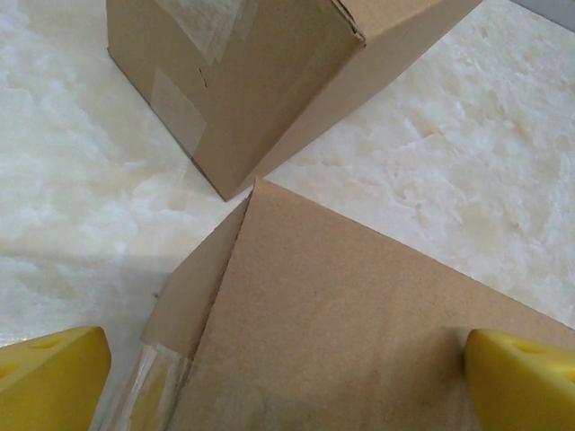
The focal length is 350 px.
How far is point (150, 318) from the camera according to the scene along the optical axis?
20.4cm

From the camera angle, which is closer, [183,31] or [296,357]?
[296,357]

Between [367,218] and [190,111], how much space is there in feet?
0.546

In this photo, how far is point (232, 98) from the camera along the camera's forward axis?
0.166 meters

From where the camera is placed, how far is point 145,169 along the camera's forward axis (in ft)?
0.764

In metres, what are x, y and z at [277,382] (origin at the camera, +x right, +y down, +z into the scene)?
(-0.001, 0.035, 0.076)

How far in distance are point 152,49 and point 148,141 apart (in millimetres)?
64

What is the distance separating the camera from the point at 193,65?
17.3 centimetres

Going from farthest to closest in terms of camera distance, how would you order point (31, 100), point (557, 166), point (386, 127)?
point (557, 166) → point (386, 127) → point (31, 100)

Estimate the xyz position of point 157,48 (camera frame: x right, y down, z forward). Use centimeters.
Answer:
(-6.6, -9.1, 18.8)

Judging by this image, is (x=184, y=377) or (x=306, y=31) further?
(x=306, y=31)

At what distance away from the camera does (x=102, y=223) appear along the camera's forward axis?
214 millimetres

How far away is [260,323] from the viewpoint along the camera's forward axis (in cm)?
7.9

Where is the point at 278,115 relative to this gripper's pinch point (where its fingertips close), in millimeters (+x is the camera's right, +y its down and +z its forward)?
(-2, -78, 56)

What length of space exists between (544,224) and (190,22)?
42.1 centimetres

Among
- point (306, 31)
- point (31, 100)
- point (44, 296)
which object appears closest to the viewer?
point (306, 31)

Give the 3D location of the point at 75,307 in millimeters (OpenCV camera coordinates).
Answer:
(-116, 50, 197)

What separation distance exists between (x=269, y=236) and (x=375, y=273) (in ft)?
0.101

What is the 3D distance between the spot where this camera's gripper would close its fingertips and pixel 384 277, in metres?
0.033

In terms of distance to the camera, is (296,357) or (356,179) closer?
(296,357)

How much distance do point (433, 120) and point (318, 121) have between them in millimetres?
218

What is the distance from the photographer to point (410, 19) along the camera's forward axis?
11.6cm

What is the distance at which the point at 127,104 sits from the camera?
239mm

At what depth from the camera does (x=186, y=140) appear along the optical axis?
23.2 cm

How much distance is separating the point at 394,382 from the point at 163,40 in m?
0.183

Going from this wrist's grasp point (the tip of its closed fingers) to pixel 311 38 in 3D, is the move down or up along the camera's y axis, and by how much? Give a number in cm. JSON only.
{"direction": "up", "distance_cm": 9.3}

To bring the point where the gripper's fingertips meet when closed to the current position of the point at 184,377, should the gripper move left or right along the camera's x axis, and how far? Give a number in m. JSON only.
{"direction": "left", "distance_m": 0.020}
